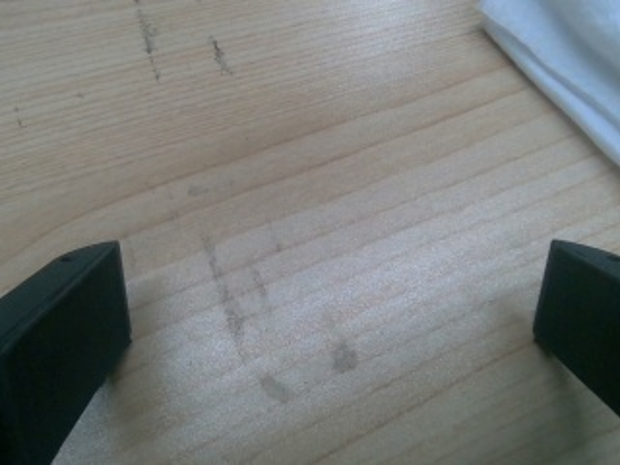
1. Tell me the distance from the viewpoint to point (607, 144). (in centimeters) Digits only.
12.6
2. Tell me the distance from the viewpoint to point (99, 436). (in centimeters) Digits only.
9.0
3. Tell me the distance from the viewpoint to point (163, 427). (in centimeters) Digits only.
9.1
4. Tell me the distance from the viewpoint to point (369, 219). (in centimeters) Digits only.
11.4
5. Tell me the distance from the viewpoint to point (45, 212). (in centimeters) Digits only.
11.0
